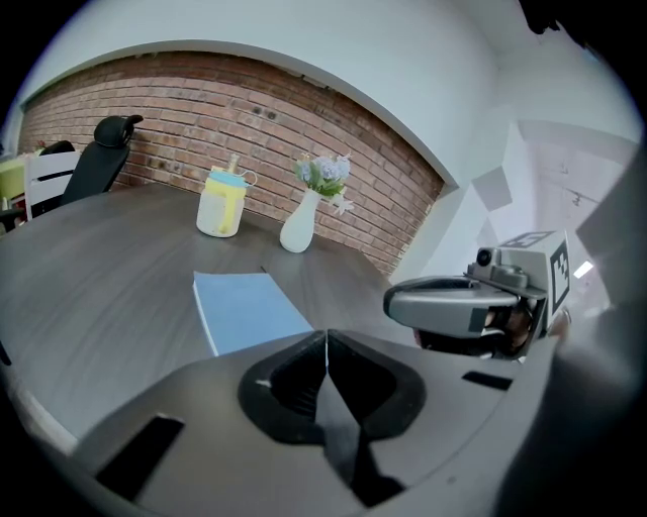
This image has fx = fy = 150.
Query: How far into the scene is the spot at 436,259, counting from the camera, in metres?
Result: approximately 0.836 m
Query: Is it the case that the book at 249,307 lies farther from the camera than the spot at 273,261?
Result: no
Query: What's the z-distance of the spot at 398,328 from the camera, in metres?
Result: approximately 0.361 m
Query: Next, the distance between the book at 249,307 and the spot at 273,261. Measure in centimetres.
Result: approximately 18.5 cm
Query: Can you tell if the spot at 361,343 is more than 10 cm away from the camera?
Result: no
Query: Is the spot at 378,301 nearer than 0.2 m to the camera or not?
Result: no
